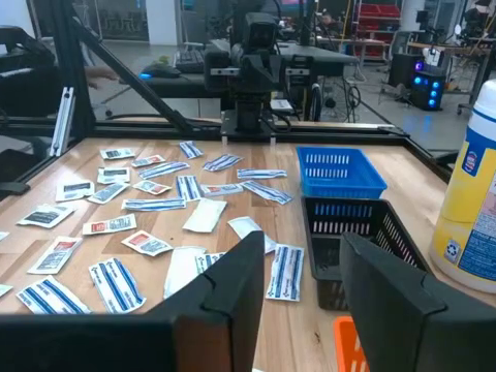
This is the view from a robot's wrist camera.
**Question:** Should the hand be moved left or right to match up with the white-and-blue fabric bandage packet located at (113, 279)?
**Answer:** left

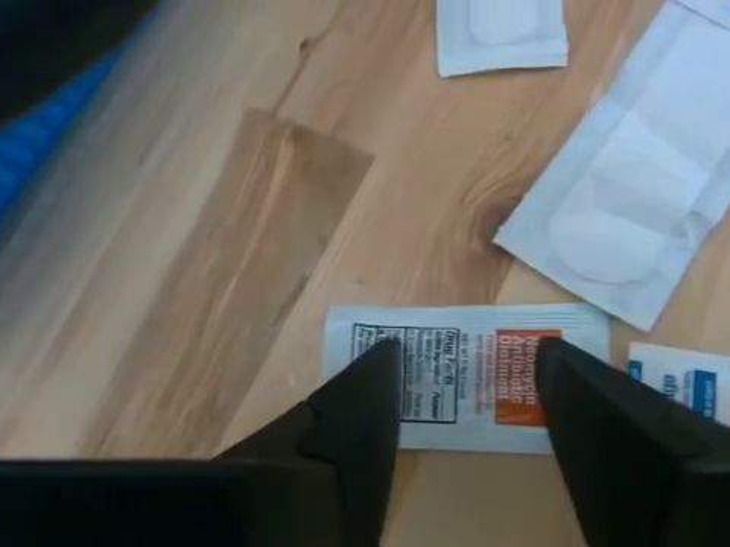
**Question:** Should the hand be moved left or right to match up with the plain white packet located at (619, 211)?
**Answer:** right

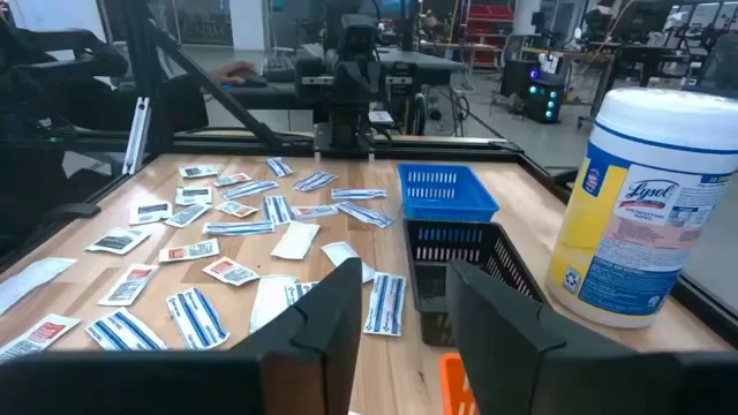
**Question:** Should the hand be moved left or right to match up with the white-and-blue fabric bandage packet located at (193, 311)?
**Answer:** left

